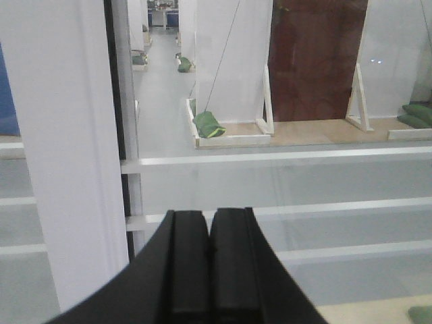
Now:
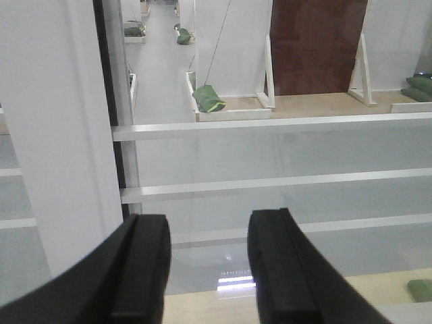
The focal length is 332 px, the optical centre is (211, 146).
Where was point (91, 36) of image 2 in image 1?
[101, 74]
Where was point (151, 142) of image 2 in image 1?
[155, 171]
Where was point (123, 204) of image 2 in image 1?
[128, 232]
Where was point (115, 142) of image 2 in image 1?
[121, 171]
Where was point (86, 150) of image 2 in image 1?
[93, 179]
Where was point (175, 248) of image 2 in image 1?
hidden
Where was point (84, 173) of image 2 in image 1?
[90, 201]
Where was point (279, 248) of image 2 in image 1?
on the gripper
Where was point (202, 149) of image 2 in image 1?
[204, 177]
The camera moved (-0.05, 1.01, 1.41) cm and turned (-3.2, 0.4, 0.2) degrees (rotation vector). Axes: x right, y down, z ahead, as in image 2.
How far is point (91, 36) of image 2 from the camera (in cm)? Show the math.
Match in image 1: (101, 74)
Lens distortion: small
Corrected for the turn = (101, 74) rotated by (3.2, -0.4, -0.2) degrees = (97, 55)
Disparity in y = 55 - 36 = 19 px
Pixels from centre = 55 - 146 = -91 px
Depth = (focal length * move down - pixels from centre * move ahead) / disparity = (332 * 1.01 - (-91) * 1.41) / 19 = (335.32 - (-128.31)) / 19 = 463.63 / 19 = 24.4 cm
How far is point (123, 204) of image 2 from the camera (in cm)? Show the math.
Match in image 1: (128, 232)
Lens distortion: small
Corrected for the turn = (128, 232) rotated by (3.2, -0.4, -0.2) degrees = (127, 213)
Disparity in y = 213 - 204 = 9 px, too small to triangulate
Depth by eye ~ 33.7 cm
